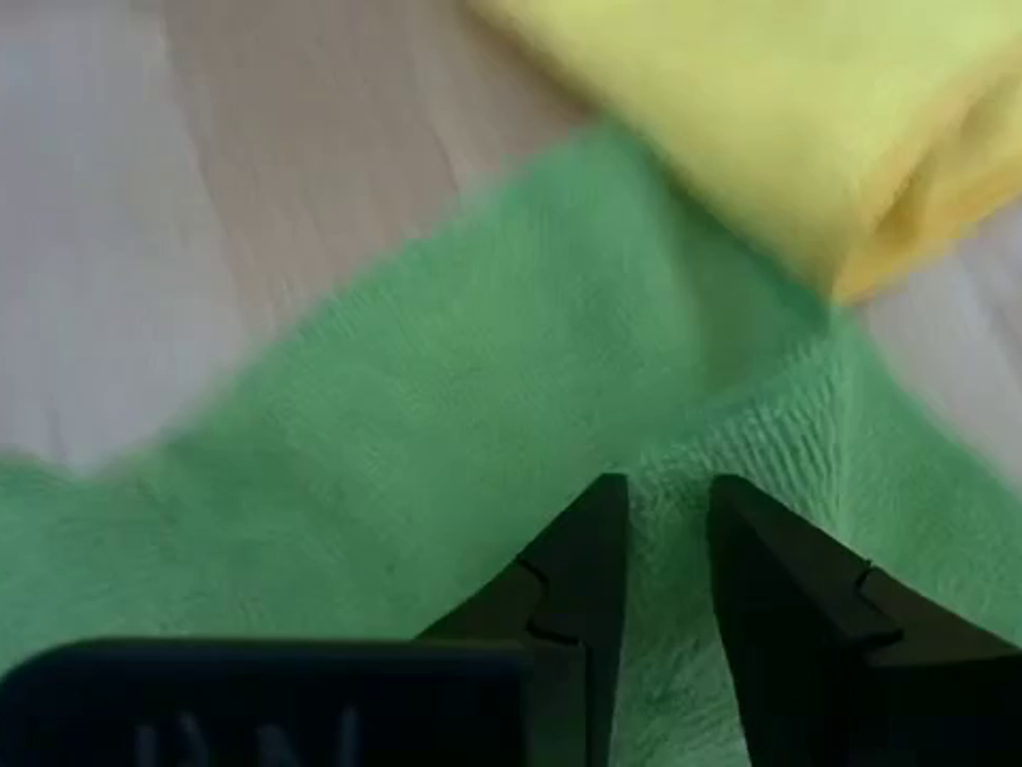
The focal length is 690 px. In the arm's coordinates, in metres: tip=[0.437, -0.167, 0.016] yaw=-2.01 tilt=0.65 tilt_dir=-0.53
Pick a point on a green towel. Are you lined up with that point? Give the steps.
Green towel: pixel (665, 461)
Spot straight below the gripper: (665, 516)
Offset right in the picture ≈ 0.000 m
Offset up in the picture ≈ 0.010 m
Picture right, in the arm's axes = (cos(yaw), sin(yaw)) = (cos(-2.01), sin(-2.01)) = (-0.425, -0.905)
Picture up, in the arm's axes = (-sin(yaw), cos(yaw)) = (0.905, -0.425)
Move = offset right * picture right + offset up * picture up = 0.000 * (-0.425, -0.905) + 0.010 * (0.905, -0.425) = (0.009, -0.004) m
New position = tip + move = (0.437, -0.167) + (0.009, -0.004) = (0.446, -0.171) m
Distance to move = sqrt(0.009^2 + (-0.004)^2) = 0.010 m
Lined up (within 0.02 m)? 0.010 < 0.02, so yes
